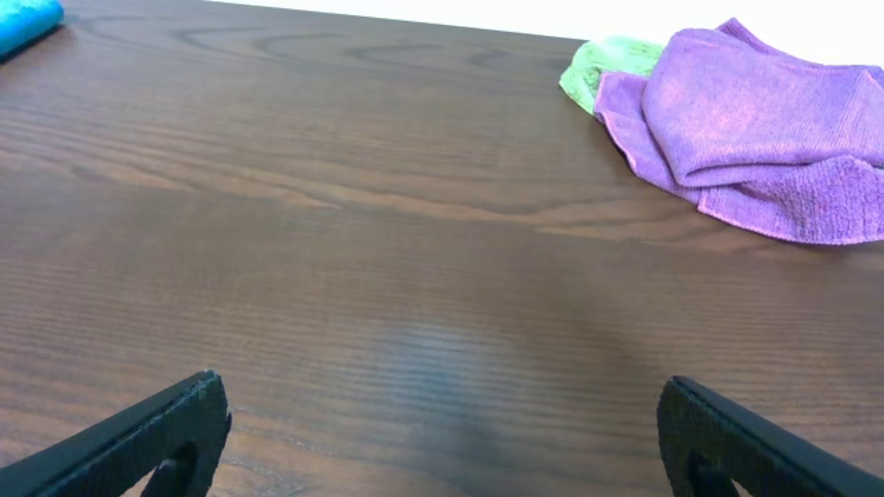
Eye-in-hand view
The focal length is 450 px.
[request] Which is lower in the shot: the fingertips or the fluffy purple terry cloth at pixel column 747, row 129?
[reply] the fingertips
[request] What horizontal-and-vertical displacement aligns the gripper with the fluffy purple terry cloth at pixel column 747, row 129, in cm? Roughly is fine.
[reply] right: 24; up: 1
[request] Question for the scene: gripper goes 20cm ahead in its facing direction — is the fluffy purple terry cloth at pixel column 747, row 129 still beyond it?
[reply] yes
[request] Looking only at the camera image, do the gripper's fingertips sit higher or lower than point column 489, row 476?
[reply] higher
